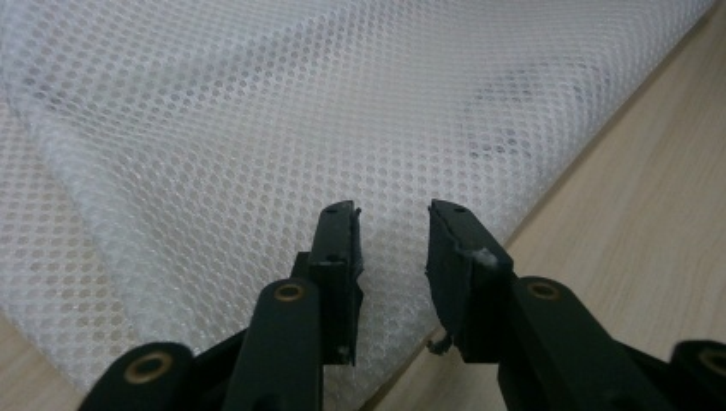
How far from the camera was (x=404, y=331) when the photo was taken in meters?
0.10

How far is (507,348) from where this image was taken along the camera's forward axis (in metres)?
0.07

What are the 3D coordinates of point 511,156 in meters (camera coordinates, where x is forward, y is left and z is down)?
(0.150, -0.060, -0.020)

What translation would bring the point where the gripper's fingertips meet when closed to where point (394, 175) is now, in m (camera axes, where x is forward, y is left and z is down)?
(0.031, -0.003, -0.019)

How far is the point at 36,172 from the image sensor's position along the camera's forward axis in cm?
14.5

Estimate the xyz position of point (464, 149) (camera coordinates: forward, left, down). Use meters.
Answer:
(0.154, -0.042, -0.023)

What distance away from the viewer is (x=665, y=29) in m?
0.19

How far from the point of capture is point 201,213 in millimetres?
142

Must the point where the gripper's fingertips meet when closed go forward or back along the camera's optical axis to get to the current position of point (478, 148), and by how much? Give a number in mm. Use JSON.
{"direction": "forward", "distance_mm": 41}

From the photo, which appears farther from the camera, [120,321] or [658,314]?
[658,314]

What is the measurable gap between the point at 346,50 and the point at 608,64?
0.13 metres

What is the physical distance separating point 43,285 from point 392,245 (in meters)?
0.12

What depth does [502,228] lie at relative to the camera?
0.435 ft

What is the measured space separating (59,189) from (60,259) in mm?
31

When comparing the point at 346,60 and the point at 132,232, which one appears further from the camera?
the point at 346,60

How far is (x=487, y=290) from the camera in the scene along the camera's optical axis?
0.07 metres

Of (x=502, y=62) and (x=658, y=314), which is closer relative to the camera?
(x=658, y=314)

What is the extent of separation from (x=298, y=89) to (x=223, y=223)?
0.07 m

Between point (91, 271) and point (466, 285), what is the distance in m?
0.13

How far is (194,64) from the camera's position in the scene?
17.0 cm

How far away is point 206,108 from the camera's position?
6.48 inches

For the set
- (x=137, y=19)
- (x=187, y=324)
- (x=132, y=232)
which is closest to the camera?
(x=187, y=324)

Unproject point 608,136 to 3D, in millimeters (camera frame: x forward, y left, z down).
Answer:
(179, -119, -34)

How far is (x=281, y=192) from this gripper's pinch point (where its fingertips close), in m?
0.05

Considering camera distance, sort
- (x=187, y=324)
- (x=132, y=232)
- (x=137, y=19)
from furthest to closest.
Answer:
1. (x=137, y=19)
2. (x=132, y=232)
3. (x=187, y=324)

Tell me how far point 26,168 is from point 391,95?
15.2 cm

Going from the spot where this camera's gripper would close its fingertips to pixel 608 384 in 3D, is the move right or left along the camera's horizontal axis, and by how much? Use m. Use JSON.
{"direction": "right", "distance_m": 0.023}
